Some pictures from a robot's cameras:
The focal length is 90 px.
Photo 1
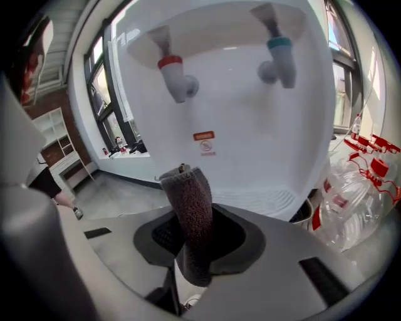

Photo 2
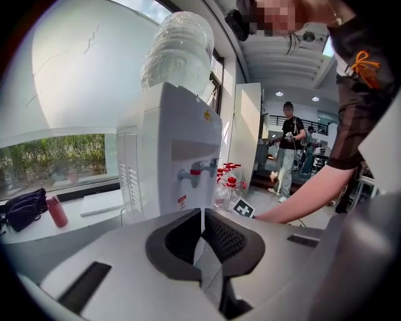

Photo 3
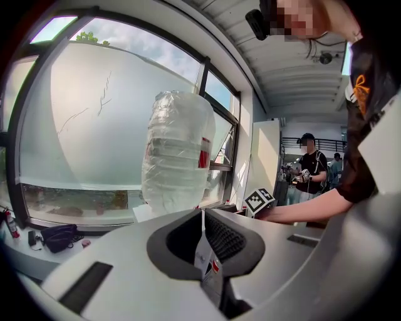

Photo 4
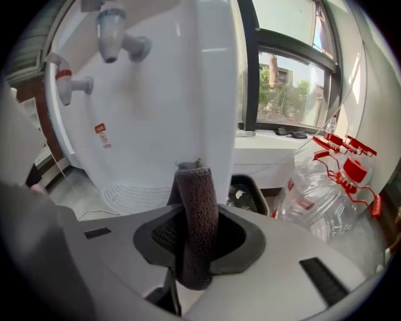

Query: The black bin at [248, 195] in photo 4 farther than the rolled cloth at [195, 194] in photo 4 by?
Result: 385 millimetres
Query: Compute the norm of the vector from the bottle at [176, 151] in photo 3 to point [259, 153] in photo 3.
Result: 1410 millimetres
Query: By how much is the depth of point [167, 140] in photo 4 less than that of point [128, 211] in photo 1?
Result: 663 millimetres
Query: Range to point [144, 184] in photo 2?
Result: 173 millimetres
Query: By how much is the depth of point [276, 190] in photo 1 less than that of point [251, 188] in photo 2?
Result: 1577 millimetres
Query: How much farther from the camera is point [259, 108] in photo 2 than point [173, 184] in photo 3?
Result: 935 millimetres
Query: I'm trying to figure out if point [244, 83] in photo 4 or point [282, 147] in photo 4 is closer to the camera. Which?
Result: point [282, 147] in photo 4
